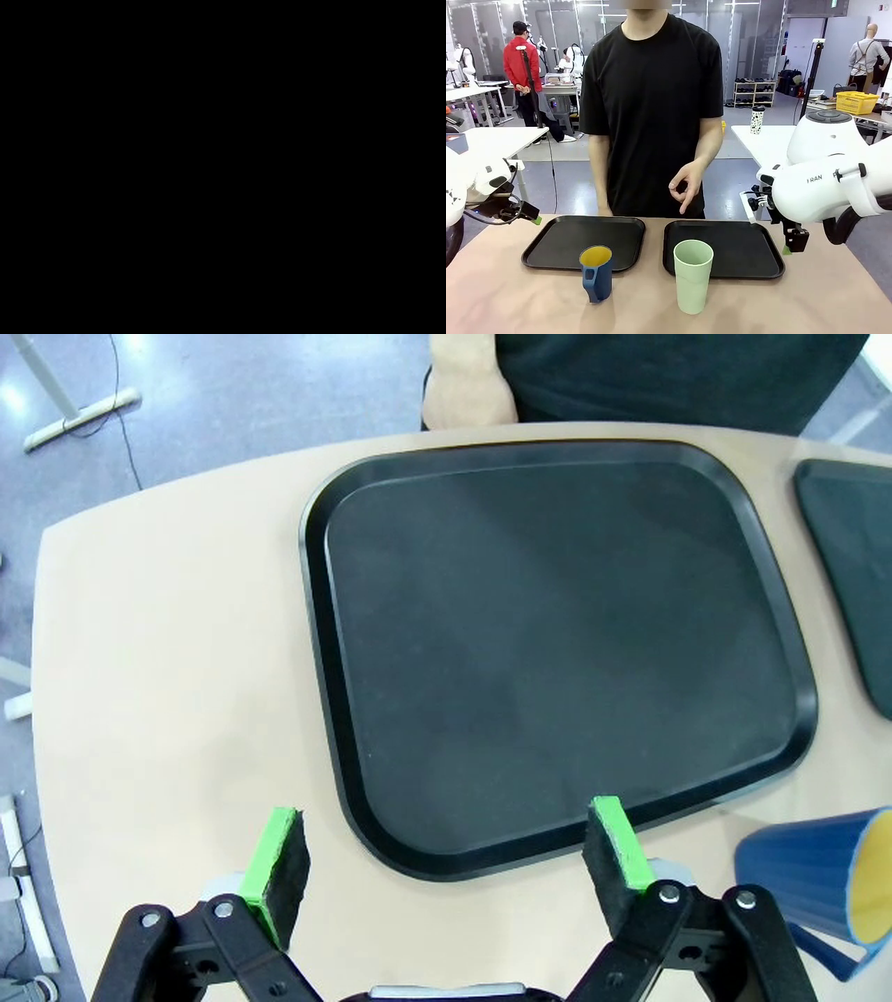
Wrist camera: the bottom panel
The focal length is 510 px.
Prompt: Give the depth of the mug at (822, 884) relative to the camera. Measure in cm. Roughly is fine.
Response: Around 20 cm.

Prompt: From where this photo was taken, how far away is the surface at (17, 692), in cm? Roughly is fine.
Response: Around 110 cm.

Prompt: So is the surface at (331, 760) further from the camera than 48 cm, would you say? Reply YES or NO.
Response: NO.

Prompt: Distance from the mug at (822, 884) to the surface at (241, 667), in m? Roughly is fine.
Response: Around 0.35 m.

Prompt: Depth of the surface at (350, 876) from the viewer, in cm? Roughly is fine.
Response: Around 27 cm.

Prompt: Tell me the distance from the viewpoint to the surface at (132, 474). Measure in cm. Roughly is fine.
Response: Around 124 cm.

